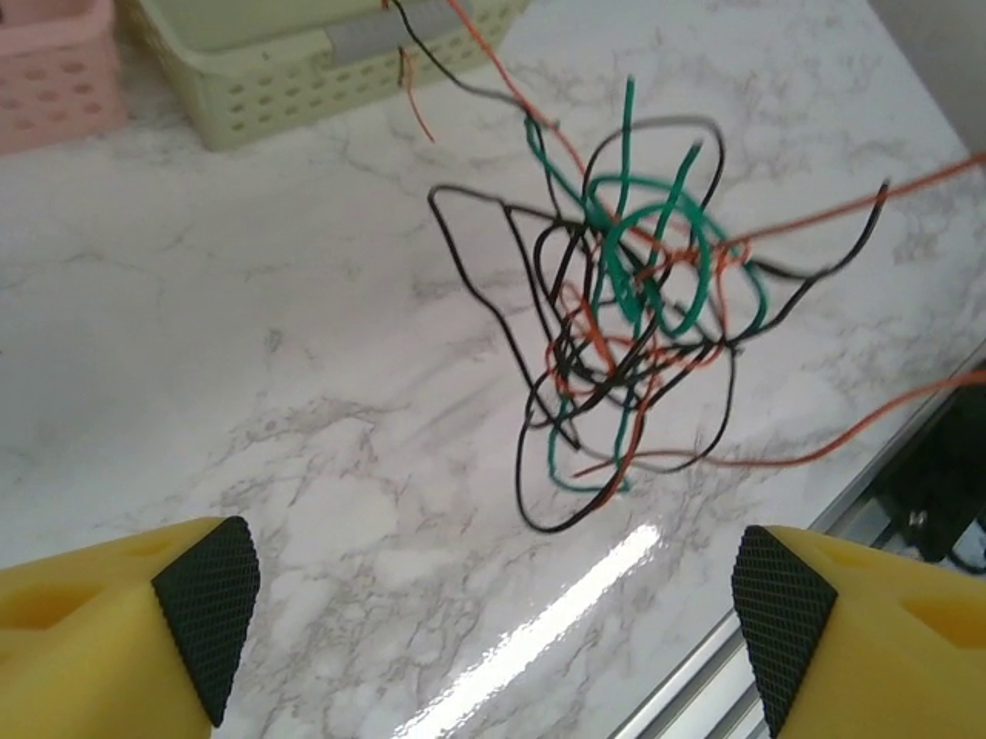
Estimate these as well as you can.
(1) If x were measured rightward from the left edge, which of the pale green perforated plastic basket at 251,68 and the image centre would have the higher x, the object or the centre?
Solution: the centre
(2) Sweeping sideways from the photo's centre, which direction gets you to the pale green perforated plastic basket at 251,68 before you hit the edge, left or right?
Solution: left
